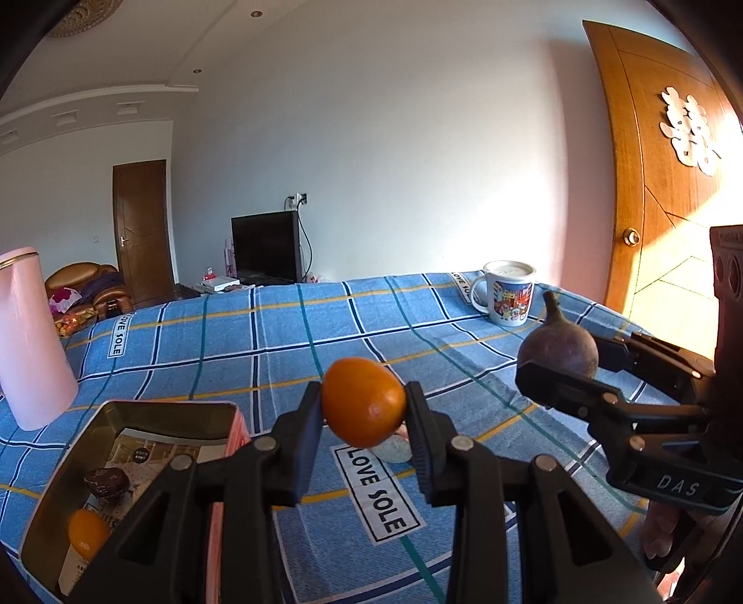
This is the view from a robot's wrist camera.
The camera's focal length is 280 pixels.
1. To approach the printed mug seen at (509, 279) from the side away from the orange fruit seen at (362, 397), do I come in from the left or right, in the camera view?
right
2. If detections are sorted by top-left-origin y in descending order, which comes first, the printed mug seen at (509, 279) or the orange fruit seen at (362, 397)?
the orange fruit
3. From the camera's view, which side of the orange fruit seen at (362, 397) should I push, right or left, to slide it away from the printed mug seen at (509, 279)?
right
